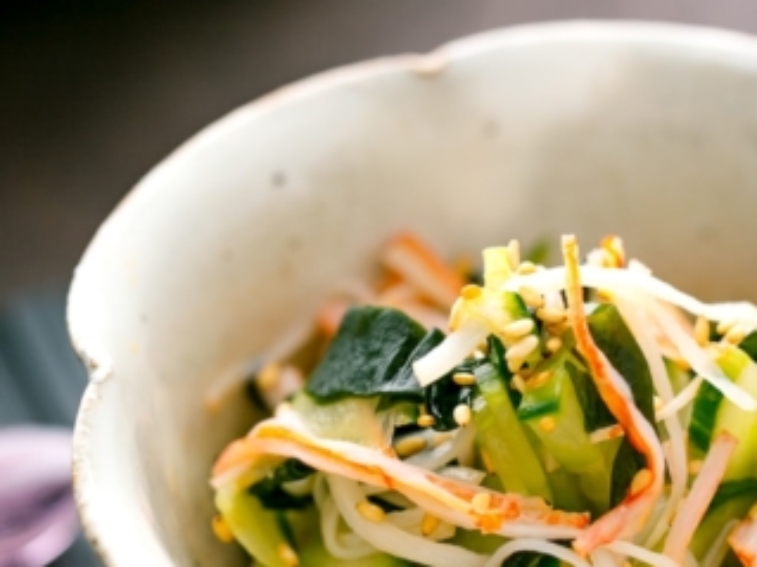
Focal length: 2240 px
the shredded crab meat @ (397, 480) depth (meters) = 0.270
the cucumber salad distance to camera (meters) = 0.278
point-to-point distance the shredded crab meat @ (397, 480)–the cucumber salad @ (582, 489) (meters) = 0.024
